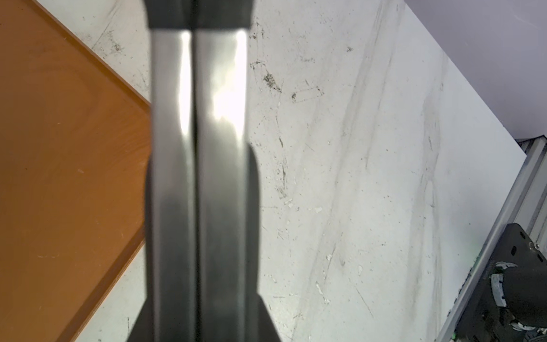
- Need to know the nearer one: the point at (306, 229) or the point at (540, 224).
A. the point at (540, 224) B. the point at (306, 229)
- B
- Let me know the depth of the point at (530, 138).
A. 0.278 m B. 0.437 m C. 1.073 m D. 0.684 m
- D
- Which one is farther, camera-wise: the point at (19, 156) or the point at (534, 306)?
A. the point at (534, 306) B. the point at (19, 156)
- A
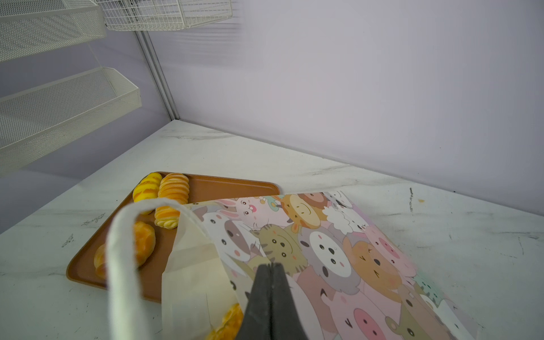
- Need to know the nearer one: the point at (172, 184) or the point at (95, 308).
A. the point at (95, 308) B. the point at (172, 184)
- A
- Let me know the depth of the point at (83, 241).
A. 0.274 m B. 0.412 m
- B
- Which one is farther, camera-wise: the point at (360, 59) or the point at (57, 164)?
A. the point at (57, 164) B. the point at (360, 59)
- A
